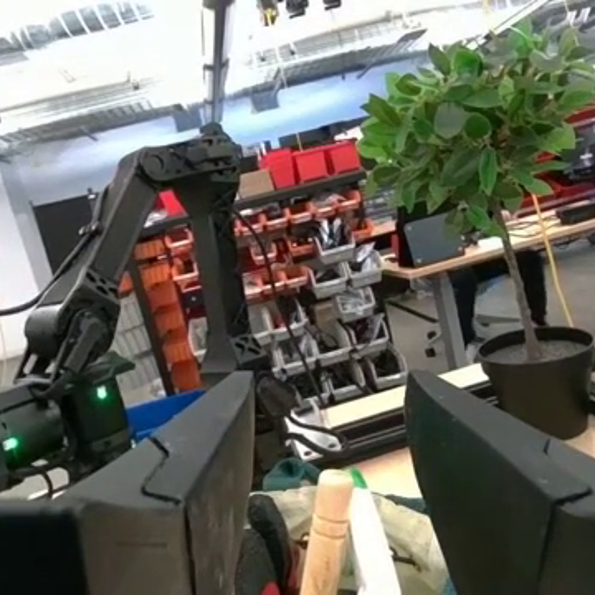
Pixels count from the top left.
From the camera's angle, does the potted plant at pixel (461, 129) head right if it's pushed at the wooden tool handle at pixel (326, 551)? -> no
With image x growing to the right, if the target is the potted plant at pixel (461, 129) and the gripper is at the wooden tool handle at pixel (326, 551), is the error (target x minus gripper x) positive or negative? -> positive
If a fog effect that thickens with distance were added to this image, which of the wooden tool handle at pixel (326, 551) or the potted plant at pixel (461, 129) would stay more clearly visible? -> the wooden tool handle
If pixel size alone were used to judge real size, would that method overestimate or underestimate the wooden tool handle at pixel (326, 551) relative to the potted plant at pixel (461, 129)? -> overestimate
